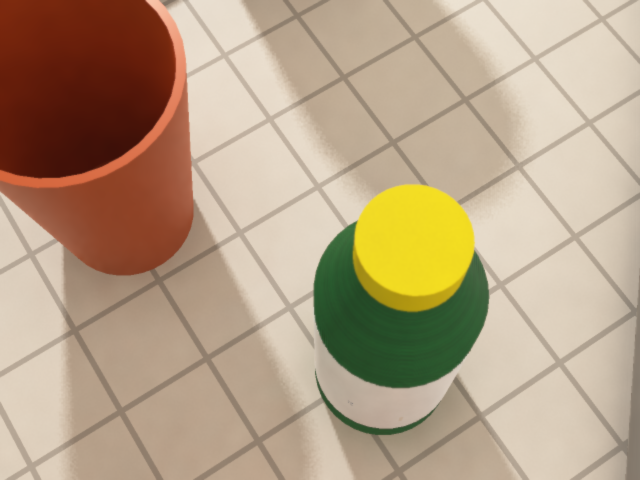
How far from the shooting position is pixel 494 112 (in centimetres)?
40.4

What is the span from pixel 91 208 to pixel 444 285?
12.1 centimetres

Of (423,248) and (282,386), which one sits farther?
(282,386)

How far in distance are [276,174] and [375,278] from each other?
16.9cm

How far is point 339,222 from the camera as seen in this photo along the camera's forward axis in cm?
38.5

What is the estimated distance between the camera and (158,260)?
371 mm

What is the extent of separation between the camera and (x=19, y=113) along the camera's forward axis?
0.333 metres

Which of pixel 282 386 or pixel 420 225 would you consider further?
pixel 282 386

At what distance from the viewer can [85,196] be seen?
281 mm

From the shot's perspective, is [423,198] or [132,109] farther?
[132,109]

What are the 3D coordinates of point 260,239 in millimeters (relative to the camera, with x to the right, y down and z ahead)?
(-24, 0, 382)

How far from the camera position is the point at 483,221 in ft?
1.264

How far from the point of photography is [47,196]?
278 millimetres

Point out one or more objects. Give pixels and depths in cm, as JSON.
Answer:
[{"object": "bottle", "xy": [397, 309], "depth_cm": 24.1}]

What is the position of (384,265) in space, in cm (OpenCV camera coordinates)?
(1.6, 0.6, 23.2)

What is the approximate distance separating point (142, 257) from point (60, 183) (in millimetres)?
91

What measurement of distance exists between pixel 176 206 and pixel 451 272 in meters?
0.138

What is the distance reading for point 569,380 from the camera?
36.1 cm
